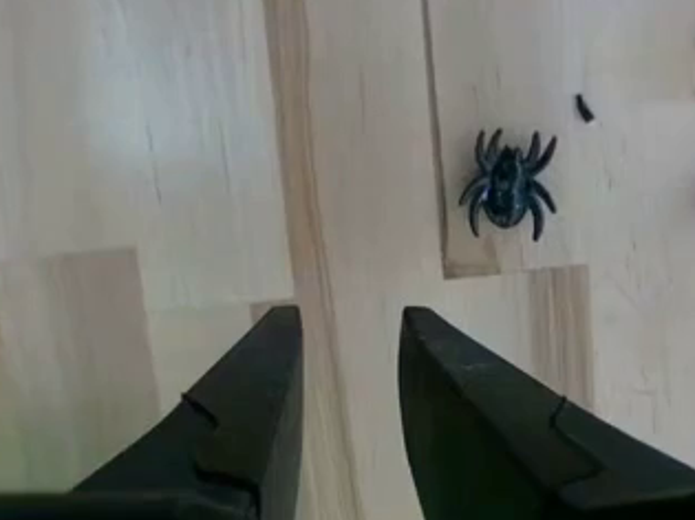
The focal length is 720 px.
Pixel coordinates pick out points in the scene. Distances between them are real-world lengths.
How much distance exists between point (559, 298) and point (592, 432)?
15.0 cm

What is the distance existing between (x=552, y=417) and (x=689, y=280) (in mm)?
166

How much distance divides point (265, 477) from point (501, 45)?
0.547 ft

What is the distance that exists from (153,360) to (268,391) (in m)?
0.140

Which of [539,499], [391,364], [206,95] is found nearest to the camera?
[539,499]

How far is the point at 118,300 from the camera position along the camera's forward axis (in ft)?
0.665

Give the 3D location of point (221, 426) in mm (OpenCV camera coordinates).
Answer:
(-12, 16, 69)

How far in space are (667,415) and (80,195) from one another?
7.35 inches

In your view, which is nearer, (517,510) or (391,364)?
(517,510)

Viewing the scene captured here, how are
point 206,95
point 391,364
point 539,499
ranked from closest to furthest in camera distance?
1. point 539,499
2. point 206,95
3. point 391,364

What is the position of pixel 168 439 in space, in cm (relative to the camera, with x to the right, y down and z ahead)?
(-1.7, 1.7, 6.6)

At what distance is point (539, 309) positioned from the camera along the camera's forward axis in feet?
0.709

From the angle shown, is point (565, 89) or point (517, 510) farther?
point (565, 89)

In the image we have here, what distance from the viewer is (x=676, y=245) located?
217mm

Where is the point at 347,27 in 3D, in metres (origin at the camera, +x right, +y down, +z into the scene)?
(0.000, -0.064, 0.195)

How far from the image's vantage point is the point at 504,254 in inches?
8.34

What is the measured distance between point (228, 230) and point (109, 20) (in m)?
0.066

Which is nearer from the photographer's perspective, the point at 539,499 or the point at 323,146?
the point at 539,499

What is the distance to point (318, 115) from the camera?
0.199 meters

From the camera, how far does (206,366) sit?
0.209m

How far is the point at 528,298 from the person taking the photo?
0.215m

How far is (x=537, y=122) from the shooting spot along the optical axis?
0.674 ft

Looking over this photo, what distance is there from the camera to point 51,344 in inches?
8.00
